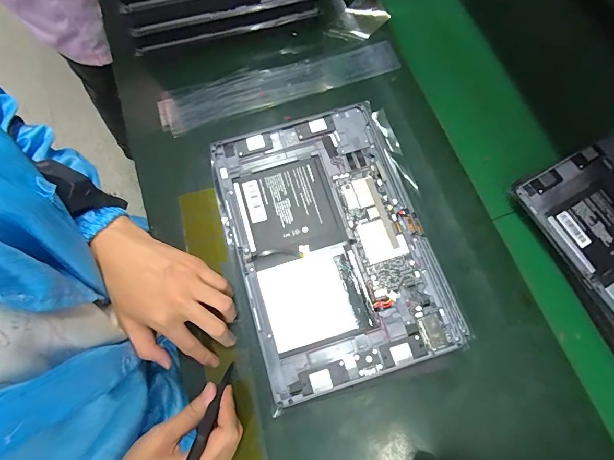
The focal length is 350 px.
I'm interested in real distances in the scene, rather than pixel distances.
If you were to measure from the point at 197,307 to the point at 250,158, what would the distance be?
0.155 m

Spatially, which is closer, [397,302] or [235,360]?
[397,302]

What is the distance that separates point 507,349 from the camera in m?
0.375

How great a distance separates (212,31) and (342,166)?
0.947ft

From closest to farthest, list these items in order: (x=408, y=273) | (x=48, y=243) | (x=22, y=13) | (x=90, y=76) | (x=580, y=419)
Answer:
(x=48, y=243), (x=408, y=273), (x=580, y=419), (x=22, y=13), (x=90, y=76)

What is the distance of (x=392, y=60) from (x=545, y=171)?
244 millimetres

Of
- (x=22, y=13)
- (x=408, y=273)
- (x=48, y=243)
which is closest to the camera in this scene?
(x=48, y=243)

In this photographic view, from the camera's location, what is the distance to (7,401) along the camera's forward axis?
20.5 centimetres

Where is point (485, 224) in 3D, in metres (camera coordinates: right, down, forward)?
(0.210, -0.007, 0.408)

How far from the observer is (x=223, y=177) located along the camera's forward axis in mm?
350

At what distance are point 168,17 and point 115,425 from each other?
0.468m

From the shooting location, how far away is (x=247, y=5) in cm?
45.2

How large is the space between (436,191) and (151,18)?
41.7 cm

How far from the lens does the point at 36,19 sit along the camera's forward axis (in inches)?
26.87

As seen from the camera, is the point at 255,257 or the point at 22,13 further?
the point at 22,13

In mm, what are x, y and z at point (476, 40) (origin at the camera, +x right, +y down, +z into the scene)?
(256, -286, 525)

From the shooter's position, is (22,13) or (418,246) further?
(22,13)

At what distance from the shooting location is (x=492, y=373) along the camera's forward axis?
37.2 cm

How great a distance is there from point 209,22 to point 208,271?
33.6cm

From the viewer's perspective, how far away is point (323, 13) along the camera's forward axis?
1.622 feet

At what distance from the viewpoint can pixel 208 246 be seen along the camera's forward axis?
0.412 m

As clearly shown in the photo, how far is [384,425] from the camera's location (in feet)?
1.181

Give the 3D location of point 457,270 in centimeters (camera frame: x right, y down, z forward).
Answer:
(17.3, 4.7, 40.1)
